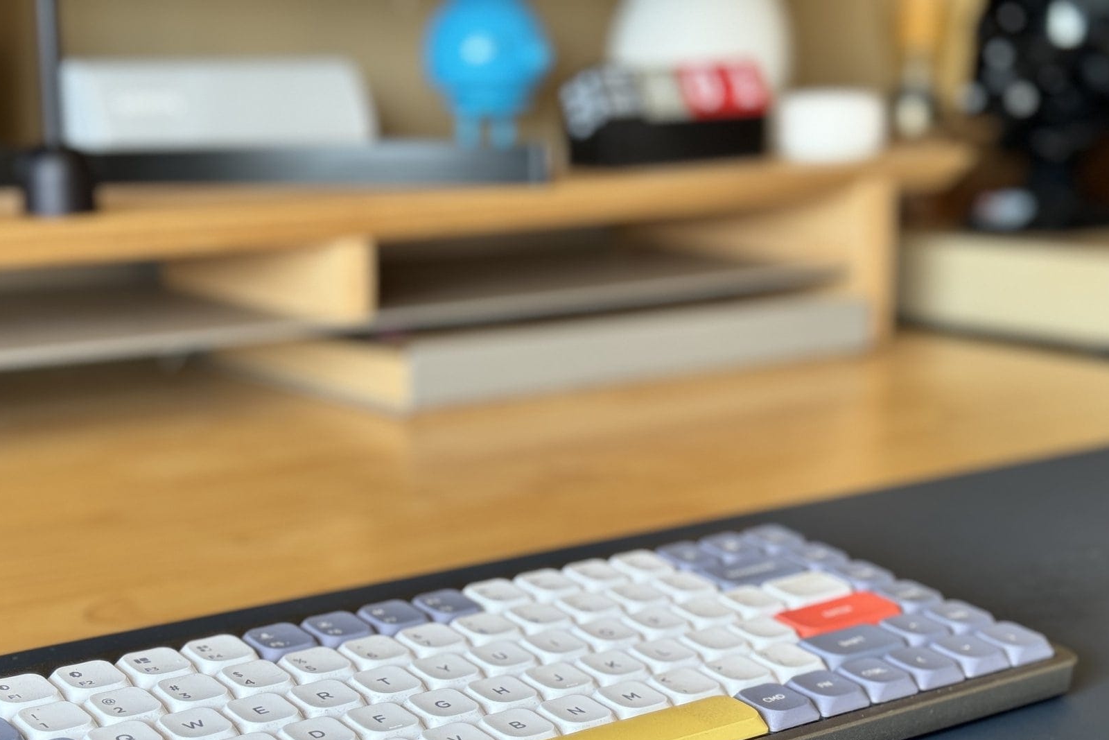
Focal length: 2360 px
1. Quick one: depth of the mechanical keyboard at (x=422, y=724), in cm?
~56.1 cm
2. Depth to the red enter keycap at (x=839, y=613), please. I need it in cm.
~63.4 cm
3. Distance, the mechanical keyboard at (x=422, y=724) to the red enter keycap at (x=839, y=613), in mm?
~136 mm
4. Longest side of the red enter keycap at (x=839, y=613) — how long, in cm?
~3.3 cm
